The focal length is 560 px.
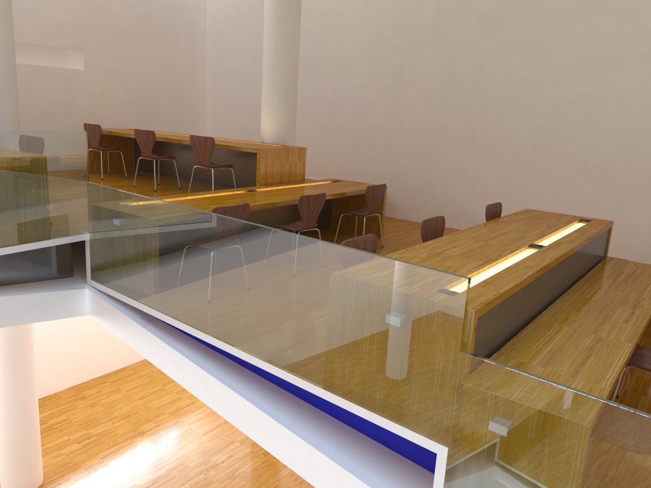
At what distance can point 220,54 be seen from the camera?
935 cm

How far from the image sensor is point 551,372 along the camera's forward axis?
8.48ft

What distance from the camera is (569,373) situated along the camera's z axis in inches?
102

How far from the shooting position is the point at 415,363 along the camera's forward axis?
251 cm

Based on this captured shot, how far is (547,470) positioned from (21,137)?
12.1 feet

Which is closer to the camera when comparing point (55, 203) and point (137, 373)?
point (55, 203)

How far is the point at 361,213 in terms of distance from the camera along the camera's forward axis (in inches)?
232

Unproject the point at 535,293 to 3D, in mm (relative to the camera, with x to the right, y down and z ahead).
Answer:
(1209, 284, 3245)

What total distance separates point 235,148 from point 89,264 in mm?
2143

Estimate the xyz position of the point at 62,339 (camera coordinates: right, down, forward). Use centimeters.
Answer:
(-390, 142, 837)

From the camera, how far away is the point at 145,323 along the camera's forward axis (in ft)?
13.1

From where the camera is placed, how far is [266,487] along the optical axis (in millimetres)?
6380

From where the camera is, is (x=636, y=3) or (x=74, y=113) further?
(x=74, y=113)

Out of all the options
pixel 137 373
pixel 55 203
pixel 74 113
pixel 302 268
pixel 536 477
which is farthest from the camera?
pixel 137 373

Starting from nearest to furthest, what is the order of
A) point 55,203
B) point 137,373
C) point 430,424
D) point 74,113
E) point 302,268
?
1. point 430,424
2. point 302,268
3. point 55,203
4. point 74,113
5. point 137,373

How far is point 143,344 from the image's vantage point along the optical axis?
3948mm

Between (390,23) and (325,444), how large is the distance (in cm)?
603

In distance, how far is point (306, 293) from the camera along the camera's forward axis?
2.90 m

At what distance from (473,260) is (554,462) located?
1331 mm

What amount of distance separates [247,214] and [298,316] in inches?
58.4

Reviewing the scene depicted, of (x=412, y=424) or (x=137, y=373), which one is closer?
(x=412, y=424)

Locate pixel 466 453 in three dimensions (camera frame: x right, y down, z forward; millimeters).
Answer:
(601, 894, 2405)

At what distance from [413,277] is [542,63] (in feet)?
16.3
